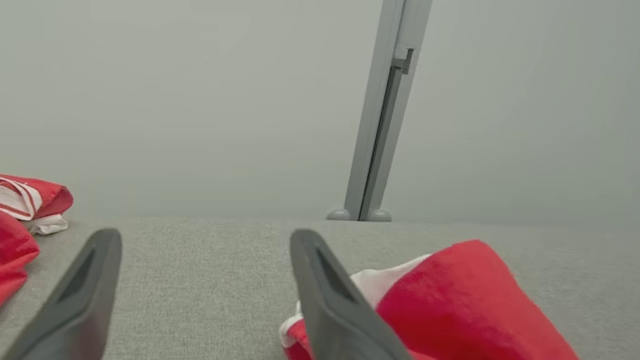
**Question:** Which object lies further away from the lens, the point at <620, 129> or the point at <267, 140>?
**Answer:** point at <620, 129>

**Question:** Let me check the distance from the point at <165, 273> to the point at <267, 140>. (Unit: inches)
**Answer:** 15.8

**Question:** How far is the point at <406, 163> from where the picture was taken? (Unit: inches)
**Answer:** 30.2

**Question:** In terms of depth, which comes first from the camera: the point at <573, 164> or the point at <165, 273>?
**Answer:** point at <165, 273>

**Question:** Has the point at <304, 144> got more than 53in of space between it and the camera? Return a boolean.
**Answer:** False

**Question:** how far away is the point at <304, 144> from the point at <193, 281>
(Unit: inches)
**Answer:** 16.7

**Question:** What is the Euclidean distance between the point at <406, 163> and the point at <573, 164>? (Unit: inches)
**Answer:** 11.0

